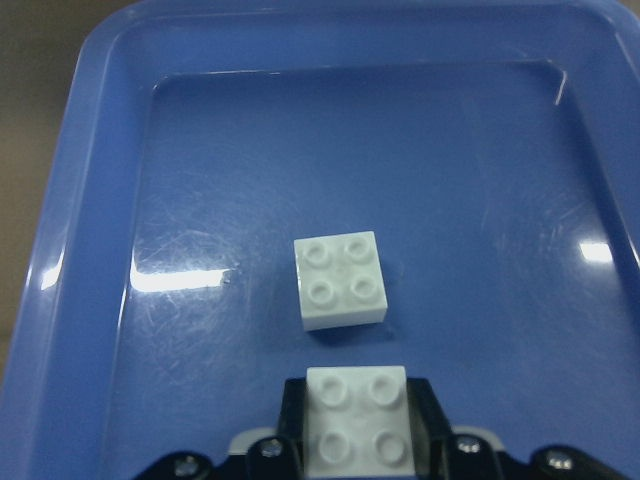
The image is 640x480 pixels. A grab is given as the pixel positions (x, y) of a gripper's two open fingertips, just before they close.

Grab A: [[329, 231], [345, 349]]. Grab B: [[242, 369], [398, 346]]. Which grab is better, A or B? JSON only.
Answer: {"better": "A", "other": "slips"}

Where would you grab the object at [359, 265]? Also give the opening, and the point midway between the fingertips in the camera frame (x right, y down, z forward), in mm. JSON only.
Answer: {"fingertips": [[271, 295], [405, 278]], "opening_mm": 54, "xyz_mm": [5, 20, 186]}

